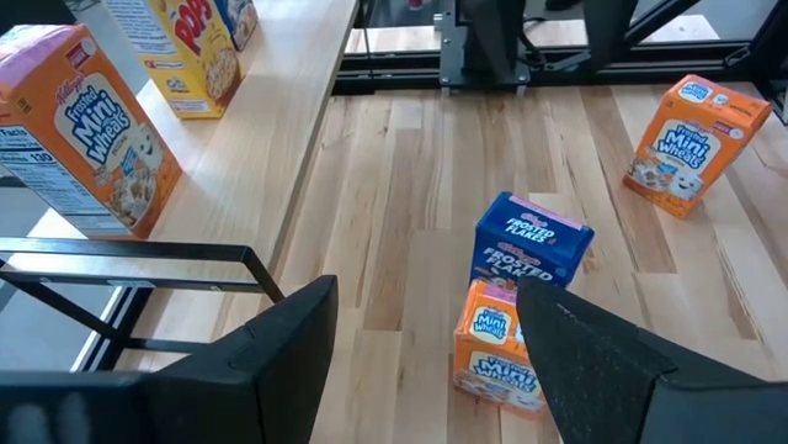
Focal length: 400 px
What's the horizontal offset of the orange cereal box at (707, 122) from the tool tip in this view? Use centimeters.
right: 26.4 cm
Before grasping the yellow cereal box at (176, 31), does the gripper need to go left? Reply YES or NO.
YES
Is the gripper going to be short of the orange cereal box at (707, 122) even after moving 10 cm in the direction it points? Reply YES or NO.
YES
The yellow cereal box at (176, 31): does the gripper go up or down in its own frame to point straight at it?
up
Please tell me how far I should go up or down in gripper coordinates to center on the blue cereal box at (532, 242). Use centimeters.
down: 5.0 cm
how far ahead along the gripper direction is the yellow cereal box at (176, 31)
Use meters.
roughly 0.235 m
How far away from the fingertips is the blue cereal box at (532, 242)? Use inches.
roughly 7.4 in
